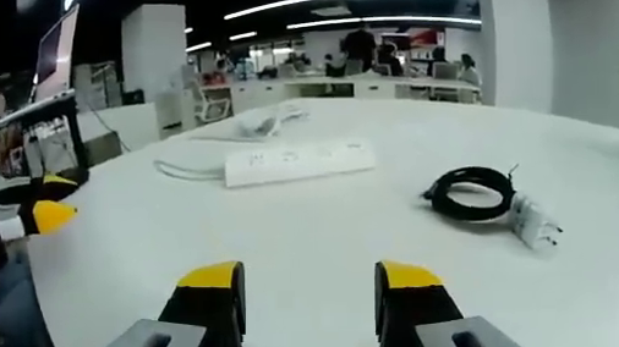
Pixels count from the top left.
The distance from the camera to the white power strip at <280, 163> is 329 mm.
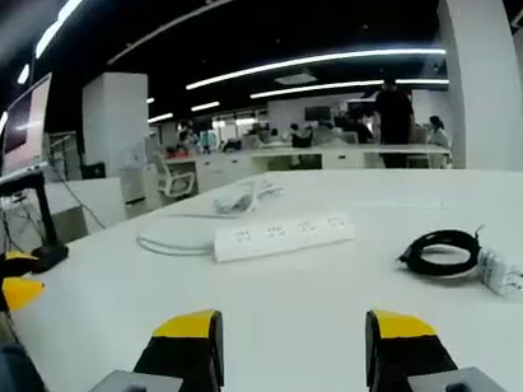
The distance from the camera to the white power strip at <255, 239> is 361 mm.
